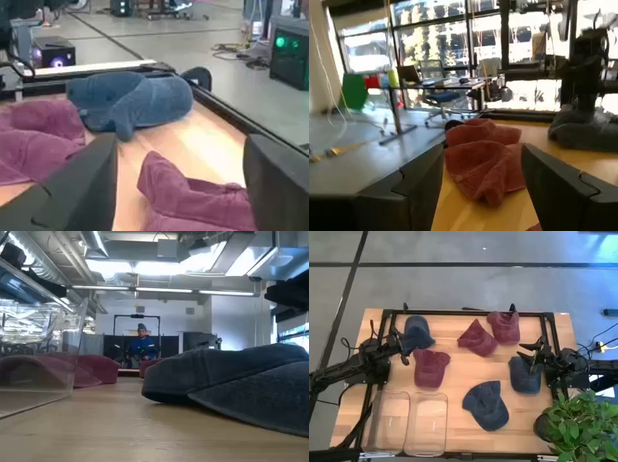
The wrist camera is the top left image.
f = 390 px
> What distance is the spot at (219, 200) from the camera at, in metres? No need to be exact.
0.33 m
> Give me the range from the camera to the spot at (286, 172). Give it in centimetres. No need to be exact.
8 cm
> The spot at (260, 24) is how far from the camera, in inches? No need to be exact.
186 in
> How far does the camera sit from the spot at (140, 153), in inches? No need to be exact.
21 in
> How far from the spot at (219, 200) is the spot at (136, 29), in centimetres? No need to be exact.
507 cm
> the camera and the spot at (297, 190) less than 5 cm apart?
no
